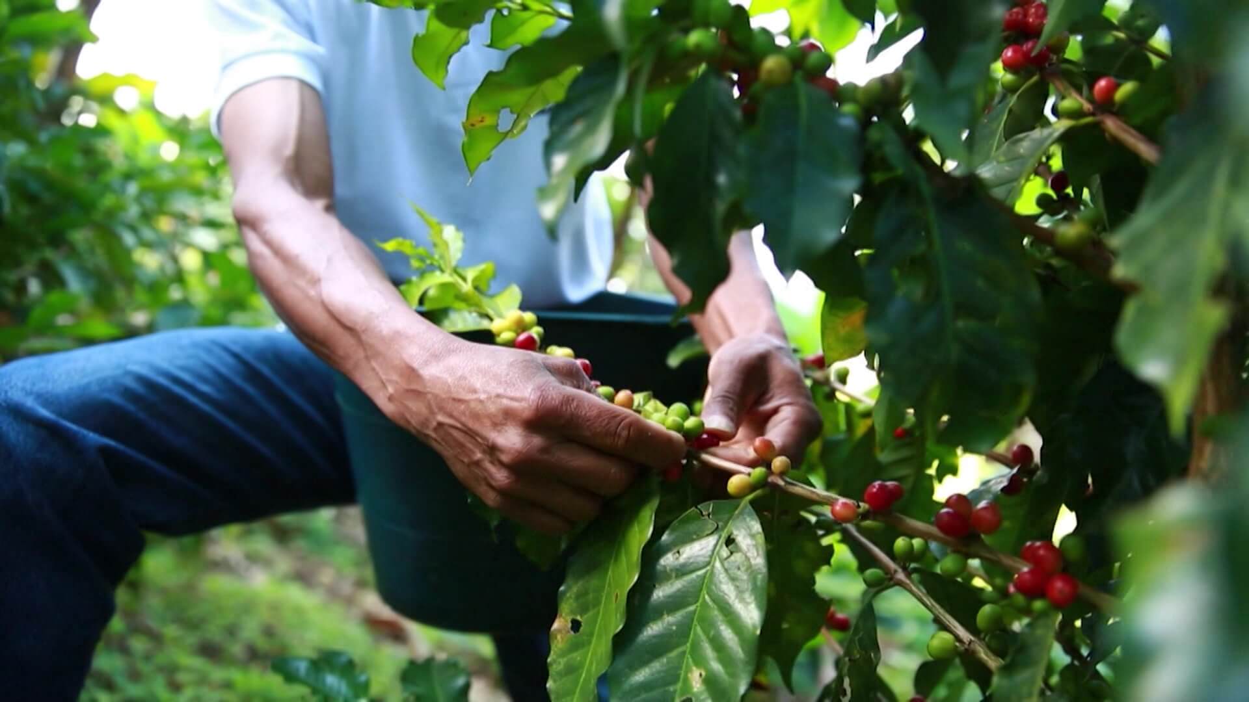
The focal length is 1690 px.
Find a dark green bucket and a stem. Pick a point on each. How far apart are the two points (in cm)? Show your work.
Dark green bucket: at (436, 506), depth ≈ 146.5 cm
Stem: at (905, 526), depth ≈ 103.0 cm
Difference across the image ≈ 33.5 cm
Depth difference = 146.5 - 103.0 = 43.5 cm
Total distance = √(difference across the image² + depth difference²) = √(33.5² + 43.5²) = 54.9 cm
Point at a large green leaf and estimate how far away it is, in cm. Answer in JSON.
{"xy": [952, 310], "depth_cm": 87.2}
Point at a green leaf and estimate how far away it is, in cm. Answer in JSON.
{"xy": [697, 184], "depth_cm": 87.5}
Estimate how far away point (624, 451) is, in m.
1.086
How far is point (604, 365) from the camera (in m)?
1.488
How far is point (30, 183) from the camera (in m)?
1.891
